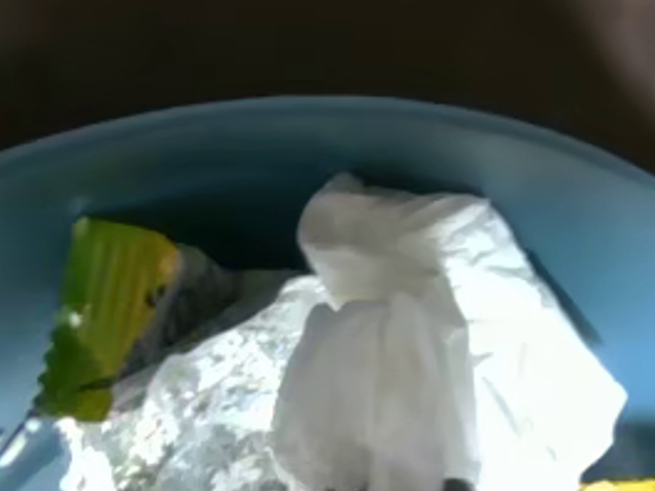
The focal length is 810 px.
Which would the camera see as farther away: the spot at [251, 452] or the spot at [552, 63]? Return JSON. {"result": "spot at [552, 63]"}
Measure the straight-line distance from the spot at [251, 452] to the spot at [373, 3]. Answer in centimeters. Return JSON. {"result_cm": 7.8}
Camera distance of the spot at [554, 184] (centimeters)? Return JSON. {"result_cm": 10.0}
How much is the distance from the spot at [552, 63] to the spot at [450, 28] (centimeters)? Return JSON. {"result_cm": 2.2}
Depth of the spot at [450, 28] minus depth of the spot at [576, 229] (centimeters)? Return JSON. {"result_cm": 3.2}
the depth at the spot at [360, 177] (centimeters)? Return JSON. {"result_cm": 10.1}
